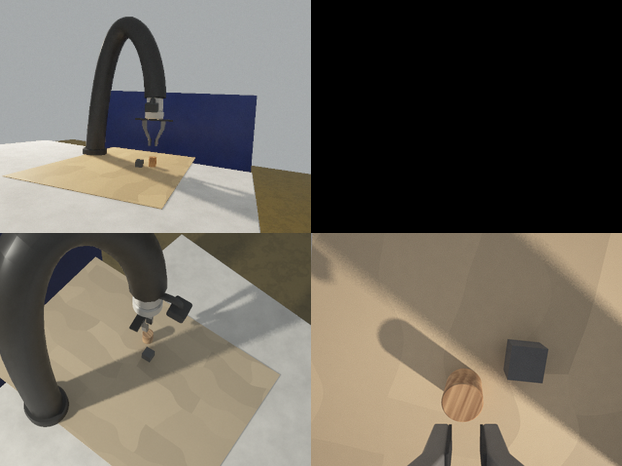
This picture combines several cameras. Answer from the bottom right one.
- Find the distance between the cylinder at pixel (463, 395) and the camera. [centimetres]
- 15.0 cm, roughly.
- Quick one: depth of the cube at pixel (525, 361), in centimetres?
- Roughly 15.4 cm from the viewpoint.
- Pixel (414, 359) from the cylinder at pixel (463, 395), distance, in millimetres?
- Just about 48 mm.
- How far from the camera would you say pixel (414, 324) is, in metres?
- The depth is 0.173 m.
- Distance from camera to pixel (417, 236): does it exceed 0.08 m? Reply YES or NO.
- YES
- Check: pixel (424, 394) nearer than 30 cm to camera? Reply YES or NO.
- YES
